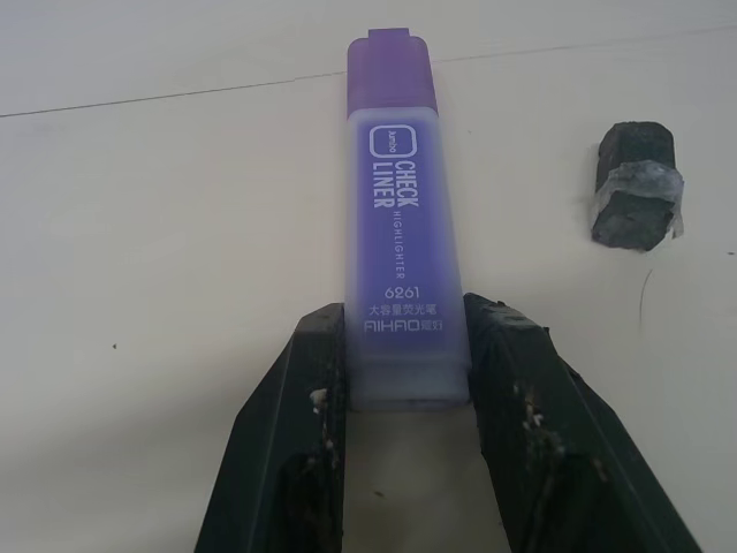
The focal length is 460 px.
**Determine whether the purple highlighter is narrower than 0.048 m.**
yes

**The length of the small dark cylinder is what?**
0.033 m

